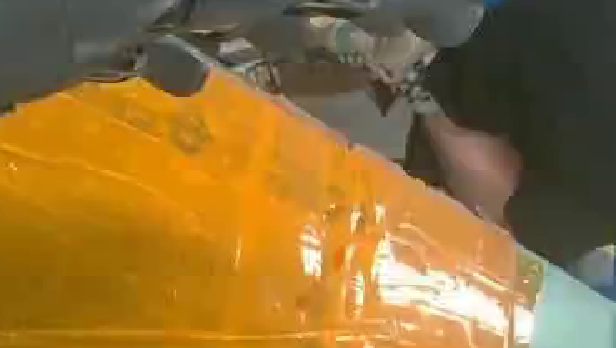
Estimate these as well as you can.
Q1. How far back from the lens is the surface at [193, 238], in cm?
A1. 28.7 cm

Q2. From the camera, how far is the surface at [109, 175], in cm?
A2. 25.5 cm

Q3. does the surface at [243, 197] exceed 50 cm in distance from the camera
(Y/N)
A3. N

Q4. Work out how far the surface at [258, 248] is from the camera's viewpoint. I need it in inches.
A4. 12.5 in

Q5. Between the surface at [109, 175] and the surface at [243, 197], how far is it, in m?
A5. 0.072 m

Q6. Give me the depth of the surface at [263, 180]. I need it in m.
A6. 0.324 m

